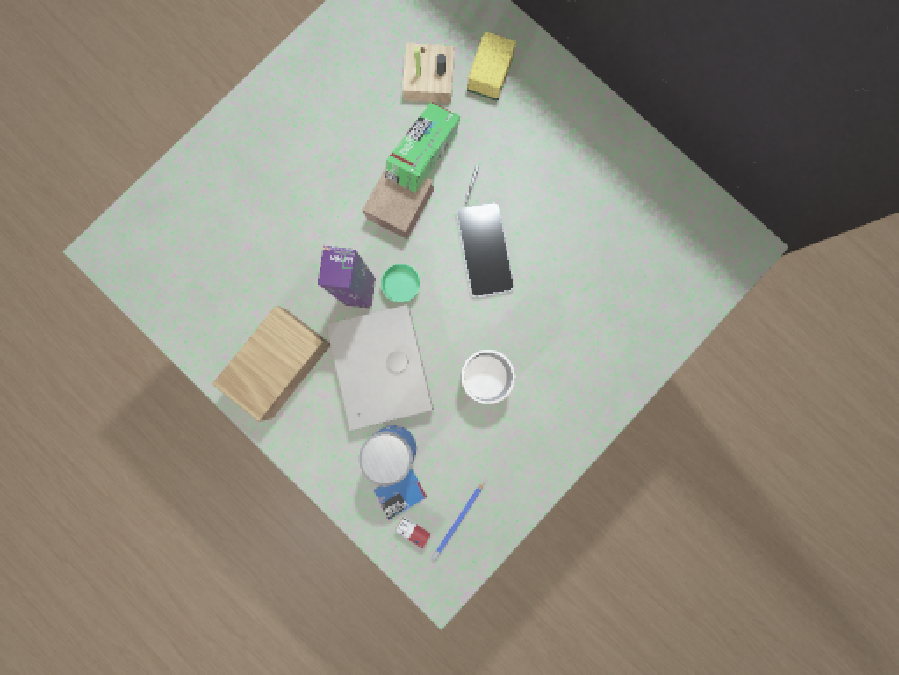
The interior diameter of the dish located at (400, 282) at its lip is 6.1 cm.
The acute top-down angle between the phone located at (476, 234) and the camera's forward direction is 13 degrees.
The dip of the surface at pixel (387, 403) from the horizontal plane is 0 degrees.
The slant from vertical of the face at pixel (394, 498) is 78 degrees.
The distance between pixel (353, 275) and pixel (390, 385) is 20.1 cm.
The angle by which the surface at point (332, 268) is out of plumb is 90 degrees.
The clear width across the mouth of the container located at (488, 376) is 7.3 cm.
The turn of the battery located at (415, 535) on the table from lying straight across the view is 32 degrees.
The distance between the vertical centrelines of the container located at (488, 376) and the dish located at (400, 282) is 20.3 cm.
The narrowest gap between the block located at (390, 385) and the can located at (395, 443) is 0.9 cm.
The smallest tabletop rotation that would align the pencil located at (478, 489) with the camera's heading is 30 degrees.
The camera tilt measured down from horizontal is 85 degrees.
